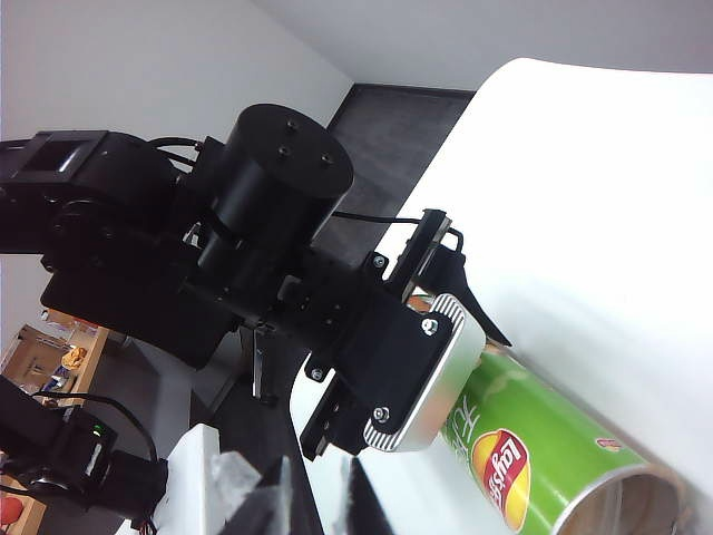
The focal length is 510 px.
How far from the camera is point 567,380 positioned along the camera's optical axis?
1.020 ft

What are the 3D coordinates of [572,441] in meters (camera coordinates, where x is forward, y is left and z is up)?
(0.219, -0.090, -0.076)

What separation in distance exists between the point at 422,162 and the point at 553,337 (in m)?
1.917

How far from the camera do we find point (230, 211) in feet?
0.775

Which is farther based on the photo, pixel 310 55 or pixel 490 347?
pixel 310 55

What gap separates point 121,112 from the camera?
275.6 centimetres

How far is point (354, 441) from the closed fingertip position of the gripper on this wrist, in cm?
21.6

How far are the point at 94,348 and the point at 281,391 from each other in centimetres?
76.5

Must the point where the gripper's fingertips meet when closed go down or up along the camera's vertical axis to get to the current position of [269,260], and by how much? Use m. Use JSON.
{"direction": "up", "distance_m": 0.040}

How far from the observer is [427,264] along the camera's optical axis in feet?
1.005

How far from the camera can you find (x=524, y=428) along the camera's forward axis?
23.4 cm

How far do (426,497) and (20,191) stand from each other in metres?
0.308

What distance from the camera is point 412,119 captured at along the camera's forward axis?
2.492m

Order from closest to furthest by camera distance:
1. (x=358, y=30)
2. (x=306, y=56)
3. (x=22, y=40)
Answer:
(x=358, y=30), (x=22, y=40), (x=306, y=56)

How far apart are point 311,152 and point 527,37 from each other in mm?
1246

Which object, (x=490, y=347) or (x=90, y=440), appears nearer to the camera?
(x=490, y=347)

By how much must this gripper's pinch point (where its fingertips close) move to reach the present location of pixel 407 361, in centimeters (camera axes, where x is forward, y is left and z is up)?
(13.8, -2.9, -0.7)

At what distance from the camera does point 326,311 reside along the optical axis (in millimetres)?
273

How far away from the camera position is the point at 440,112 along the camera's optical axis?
2.264 metres

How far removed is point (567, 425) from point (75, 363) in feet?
7.238

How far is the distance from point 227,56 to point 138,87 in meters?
0.518

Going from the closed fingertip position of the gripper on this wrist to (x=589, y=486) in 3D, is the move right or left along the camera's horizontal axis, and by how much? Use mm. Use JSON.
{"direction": "right", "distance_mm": 99}

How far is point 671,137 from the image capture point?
334mm

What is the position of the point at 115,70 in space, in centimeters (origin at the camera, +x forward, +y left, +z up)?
(267.5, 130.1, 102.5)

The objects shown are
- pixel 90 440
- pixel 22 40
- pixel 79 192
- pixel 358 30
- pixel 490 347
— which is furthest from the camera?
pixel 22 40

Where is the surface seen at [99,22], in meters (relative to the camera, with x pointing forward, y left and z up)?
(2.572, 1.332, 1.230)

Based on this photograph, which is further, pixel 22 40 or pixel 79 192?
pixel 22 40
